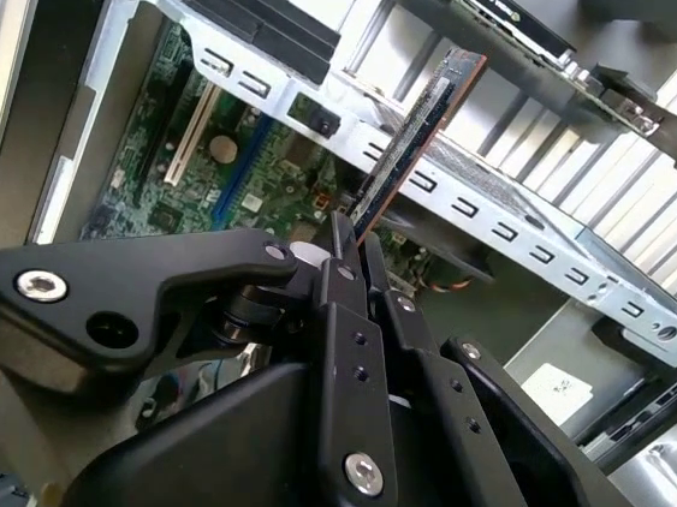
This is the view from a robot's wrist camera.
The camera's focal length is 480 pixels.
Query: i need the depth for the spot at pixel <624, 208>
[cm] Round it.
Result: It's about 39 centimeters away.
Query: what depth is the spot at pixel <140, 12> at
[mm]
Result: 173 millimeters or so.
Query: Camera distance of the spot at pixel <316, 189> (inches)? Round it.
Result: 14 inches, roughly.
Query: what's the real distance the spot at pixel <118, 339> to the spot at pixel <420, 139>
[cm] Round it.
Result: Roughly 10 centimeters.
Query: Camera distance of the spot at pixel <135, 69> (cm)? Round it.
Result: The camera is 29 centimeters from the spot at pixel <135, 69>.
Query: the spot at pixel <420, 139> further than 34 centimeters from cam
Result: No
